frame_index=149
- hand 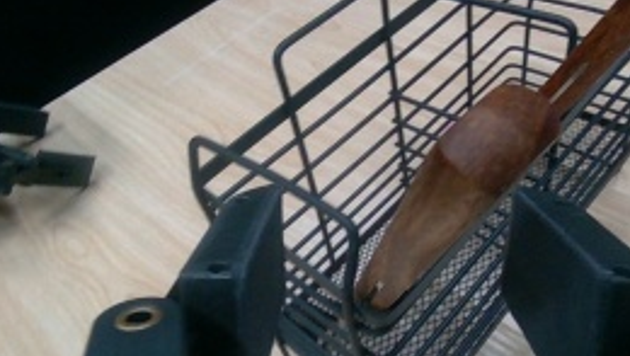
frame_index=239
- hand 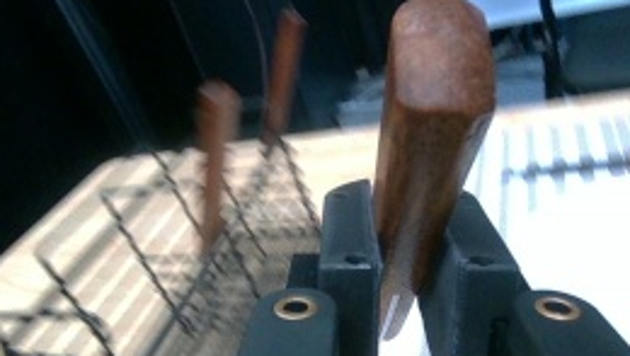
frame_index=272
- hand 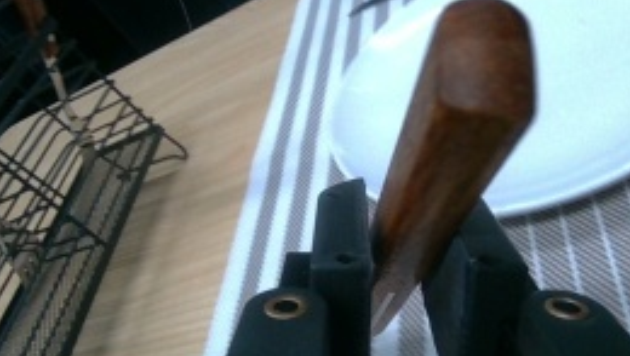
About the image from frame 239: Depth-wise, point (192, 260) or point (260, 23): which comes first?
Going with point (192, 260).

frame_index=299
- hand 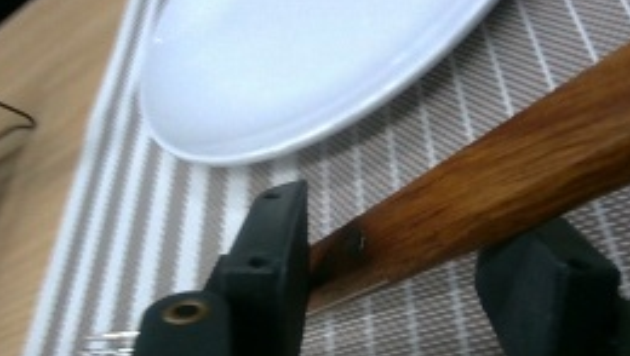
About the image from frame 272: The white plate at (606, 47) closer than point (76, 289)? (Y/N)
Y

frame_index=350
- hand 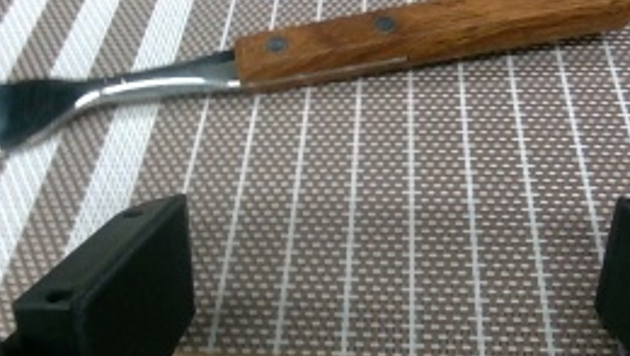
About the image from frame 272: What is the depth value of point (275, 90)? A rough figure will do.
About 40 cm from the camera.

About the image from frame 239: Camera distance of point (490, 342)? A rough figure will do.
8 cm from the camera.

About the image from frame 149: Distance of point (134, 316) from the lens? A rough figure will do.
Roughly 7 cm from the viewpoint.

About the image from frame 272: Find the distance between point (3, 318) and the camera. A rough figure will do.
Around 38 cm.

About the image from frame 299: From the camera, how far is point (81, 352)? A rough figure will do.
Looks like 21 cm.

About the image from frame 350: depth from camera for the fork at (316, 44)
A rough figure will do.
The depth is 13 cm.

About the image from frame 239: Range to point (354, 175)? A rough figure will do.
Maybe 54 cm.

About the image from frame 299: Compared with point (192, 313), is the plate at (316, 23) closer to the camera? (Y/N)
N

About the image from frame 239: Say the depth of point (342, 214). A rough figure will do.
About 9 cm.

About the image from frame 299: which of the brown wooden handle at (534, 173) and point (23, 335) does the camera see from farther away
Point (23, 335).

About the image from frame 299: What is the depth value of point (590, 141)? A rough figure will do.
The depth is 6 cm.

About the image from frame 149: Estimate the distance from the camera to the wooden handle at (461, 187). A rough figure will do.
Maybe 6 cm.

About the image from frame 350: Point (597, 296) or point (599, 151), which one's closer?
Point (597, 296) is closer to the camera.

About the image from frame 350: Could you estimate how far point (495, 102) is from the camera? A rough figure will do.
Roughly 13 cm.

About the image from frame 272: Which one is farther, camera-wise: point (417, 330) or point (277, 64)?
Point (277, 64) is farther.

